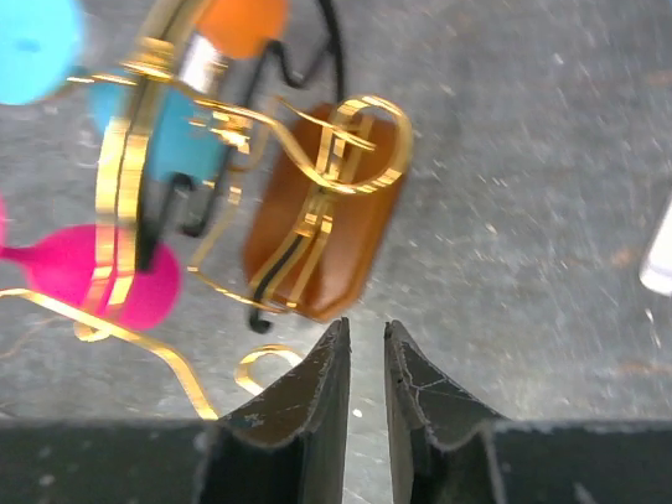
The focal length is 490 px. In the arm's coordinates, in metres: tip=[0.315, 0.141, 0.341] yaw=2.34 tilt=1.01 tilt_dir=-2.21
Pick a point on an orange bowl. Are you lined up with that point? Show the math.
Orange bowl: at (246, 17)
Spot straight below the gripper: (451, 331)
Error right in the picture ~ -0.152 m
Error up in the picture ~ 0.258 m
Picture right, in the arm's axes = (cos(yaw), sin(yaw)) = (cos(2.34), sin(2.34)) = (-0.696, 0.718)
Picture up, in the arm's axes = (-sin(yaw), cos(yaw)) = (-0.718, -0.696)
Move = error right * picture right + error up * picture up = -0.152 * (-0.696, 0.718) + 0.258 * (-0.718, -0.696) = (-0.079, -0.289) m
New position = tip + move = (0.315, 0.141) + (-0.079, -0.289) = (0.236, -0.148) m
Length of the move = sqrt((-0.079)**2 + (-0.289)**2) = 0.300 m
Lined up (within 0.02 m)? 0.300 >= 0.02, so no
